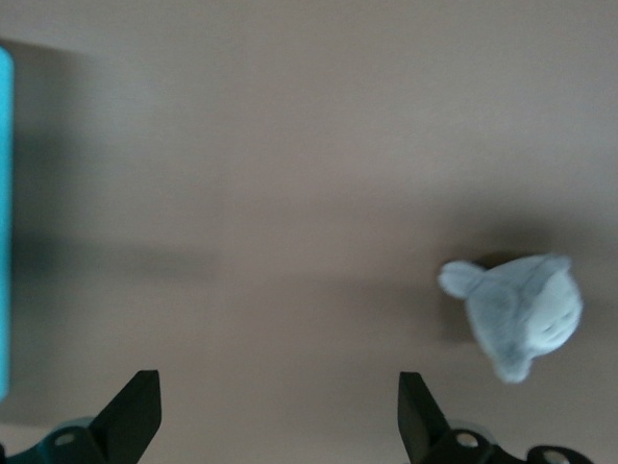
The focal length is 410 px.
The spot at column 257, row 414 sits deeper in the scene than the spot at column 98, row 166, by six centimetres.
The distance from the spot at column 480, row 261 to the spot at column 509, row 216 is five centimetres.
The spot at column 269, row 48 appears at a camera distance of thirty-two centimetres.
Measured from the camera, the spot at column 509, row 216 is thirty-six centimetres away.
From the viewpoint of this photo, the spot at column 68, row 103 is thirty-one centimetres away.
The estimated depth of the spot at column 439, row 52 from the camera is thirty-three centimetres.
